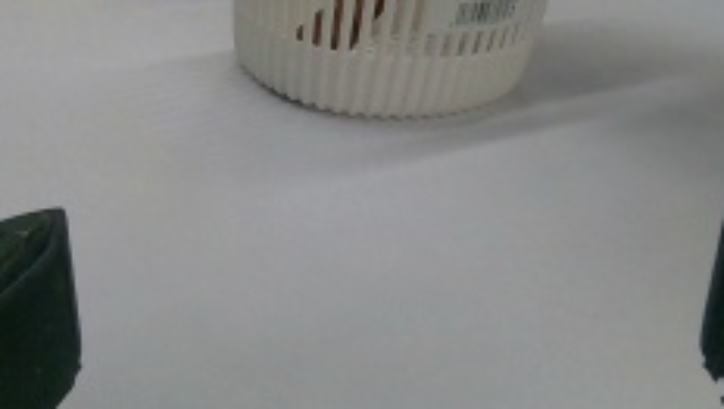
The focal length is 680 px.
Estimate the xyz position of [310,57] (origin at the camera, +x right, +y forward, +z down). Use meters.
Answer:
(-0.022, 0.285, -0.062)

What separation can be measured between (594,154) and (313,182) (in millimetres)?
130

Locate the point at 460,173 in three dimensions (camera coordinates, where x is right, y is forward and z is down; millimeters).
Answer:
(39, 275, -13)

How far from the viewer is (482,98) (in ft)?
1.031

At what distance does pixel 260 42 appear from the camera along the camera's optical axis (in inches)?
11.71

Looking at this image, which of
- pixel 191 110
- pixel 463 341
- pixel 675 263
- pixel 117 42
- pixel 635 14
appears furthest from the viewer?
pixel 635 14

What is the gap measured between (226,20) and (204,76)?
77 mm

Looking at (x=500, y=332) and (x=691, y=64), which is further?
(x=691, y=64)

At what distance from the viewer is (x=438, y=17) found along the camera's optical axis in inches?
10.70

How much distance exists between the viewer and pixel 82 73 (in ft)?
0.992

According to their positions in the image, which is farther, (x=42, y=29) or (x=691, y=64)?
(x=691, y=64)

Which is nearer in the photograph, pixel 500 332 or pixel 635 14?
pixel 500 332

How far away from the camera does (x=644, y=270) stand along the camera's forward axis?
23.9cm

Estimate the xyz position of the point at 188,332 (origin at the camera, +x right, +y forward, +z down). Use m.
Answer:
(-0.048, 0.186, 0.035)

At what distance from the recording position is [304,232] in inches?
9.04

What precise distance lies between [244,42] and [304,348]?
0.563 feet

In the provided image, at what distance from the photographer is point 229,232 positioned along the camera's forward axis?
224 millimetres

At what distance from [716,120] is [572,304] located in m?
0.190

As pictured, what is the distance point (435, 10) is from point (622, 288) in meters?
0.125

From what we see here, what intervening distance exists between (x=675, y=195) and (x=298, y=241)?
0.161m

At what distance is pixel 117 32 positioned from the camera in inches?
13.54

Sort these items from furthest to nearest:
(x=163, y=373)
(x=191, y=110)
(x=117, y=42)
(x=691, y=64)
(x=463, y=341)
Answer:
(x=691, y=64) → (x=117, y=42) → (x=191, y=110) → (x=463, y=341) → (x=163, y=373)

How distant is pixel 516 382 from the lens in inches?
7.44
